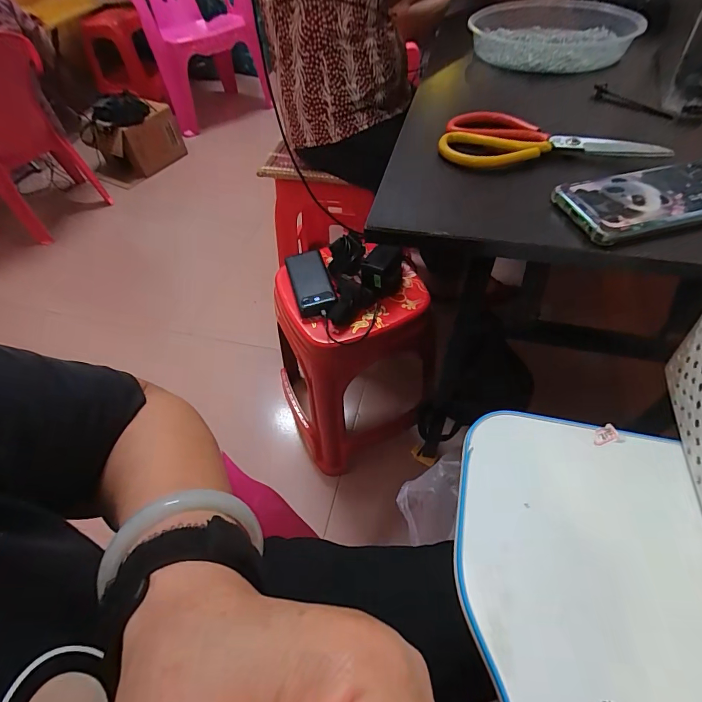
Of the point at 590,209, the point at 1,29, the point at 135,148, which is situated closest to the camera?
the point at 590,209

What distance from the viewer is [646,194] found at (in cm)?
34.0

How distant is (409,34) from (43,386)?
166.4cm

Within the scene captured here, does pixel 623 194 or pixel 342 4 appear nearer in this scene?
pixel 623 194

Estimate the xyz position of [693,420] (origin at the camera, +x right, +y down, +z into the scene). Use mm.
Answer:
(264, 54, 303)

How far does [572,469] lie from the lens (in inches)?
12.38

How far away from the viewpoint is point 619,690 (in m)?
0.23

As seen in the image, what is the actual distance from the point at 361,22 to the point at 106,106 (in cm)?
190.7

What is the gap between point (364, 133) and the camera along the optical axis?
32.97 inches

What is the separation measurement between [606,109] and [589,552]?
525 millimetres

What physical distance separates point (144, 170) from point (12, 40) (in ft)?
2.15

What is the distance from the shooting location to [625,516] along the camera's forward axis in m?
0.29

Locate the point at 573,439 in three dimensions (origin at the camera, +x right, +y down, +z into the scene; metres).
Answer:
(0.186, 0.074, 0.328)

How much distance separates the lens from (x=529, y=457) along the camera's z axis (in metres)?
0.32

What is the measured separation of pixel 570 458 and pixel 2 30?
2.33 metres

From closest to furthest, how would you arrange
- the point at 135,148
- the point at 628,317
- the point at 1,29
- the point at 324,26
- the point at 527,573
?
the point at 527,573 < the point at 628,317 < the point at 324,26 < the point at 1,29 < the point at 135,148

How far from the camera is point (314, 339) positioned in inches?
27.39

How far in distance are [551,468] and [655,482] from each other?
0.08 metres

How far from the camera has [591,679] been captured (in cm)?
23.4

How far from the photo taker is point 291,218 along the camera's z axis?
1138 mm

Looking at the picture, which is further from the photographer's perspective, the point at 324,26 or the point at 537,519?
the point at 324,26

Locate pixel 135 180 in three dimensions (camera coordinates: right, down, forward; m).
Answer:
(-1.162, -0.917, 2.115)

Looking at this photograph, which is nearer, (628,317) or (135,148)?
(628,317)
